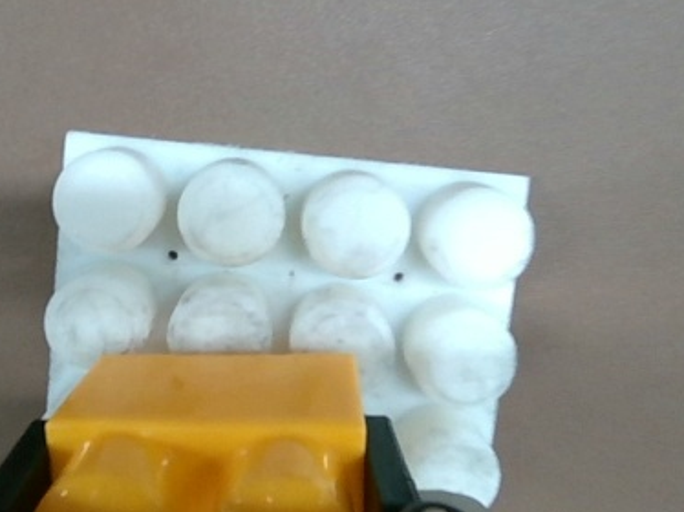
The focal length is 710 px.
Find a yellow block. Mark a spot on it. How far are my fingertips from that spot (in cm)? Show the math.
Where the fingertips would meet: at (211, 447), depth ≈ 16.4 cm
Yellow block: at (220, 463), depth ≈ 13.2 cm
Forward = object depth - fingertip depth = 13.2 - 16.4 = -3.2 cm
Right of the fingertips ≈ 0.4 cm
Down from the fingertips ≈ -0.9 cm
Total distance = sqrt(forward^2 + right^2 + down^2) = sqrt((-3.2)^2 + 0.4^2 + (-0.9)^2) = 3.3 cm
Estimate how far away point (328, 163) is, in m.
0.195
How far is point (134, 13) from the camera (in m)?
0.194
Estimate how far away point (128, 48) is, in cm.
19.5
